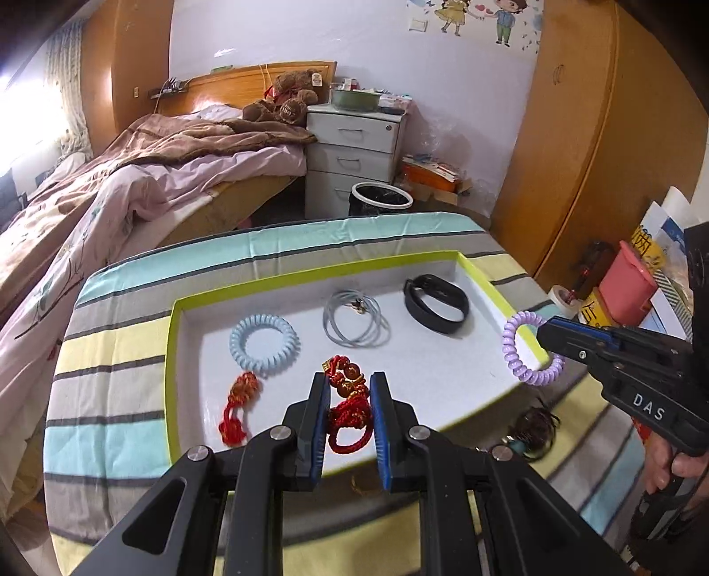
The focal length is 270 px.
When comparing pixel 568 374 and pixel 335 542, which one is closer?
pixel 335 542

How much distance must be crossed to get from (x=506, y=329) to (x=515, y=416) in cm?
8.9

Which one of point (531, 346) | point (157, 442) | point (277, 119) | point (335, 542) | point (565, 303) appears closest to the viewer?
point (335, 542)

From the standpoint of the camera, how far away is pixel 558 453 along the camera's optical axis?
15.7 cm

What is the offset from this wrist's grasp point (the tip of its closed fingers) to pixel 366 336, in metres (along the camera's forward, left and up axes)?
(0.093, -0.012, 0.013)

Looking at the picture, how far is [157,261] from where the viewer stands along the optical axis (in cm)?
25.8

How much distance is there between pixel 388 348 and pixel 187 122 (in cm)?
174.9

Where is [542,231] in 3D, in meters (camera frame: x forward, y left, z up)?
(0.766, -0.678, 0.278)

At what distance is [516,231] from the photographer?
101.7cm

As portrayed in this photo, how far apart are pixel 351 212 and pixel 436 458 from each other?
106.7 centimetres

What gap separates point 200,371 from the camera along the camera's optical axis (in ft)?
0.60

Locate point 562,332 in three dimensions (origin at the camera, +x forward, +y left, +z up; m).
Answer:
(0.134, -0.133, -0.014)

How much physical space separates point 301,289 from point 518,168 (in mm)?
1389

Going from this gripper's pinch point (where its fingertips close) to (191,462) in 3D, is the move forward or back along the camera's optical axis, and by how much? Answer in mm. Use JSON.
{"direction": "back", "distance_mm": 74}

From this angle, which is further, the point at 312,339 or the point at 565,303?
the point at 565,303

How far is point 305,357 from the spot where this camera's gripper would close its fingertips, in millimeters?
81

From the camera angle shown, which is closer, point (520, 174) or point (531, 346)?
point (531, 346)

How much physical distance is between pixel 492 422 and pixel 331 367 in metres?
0.14

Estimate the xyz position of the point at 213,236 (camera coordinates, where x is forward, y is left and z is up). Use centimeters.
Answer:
(29.2, 16.7, 8.9)

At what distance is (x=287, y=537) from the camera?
4.57 inches

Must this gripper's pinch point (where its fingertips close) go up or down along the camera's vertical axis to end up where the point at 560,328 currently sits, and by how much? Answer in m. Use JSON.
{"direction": "up", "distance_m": 0.023}

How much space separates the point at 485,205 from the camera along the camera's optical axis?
4.666 ft

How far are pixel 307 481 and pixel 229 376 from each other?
0.480ft

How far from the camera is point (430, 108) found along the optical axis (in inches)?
43.97

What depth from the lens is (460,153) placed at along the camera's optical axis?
125.3 centimetres

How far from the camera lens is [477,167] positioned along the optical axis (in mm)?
1283

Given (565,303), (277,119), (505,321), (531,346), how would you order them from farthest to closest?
(277,119)
(565,303)
(505,321)
(531,346)
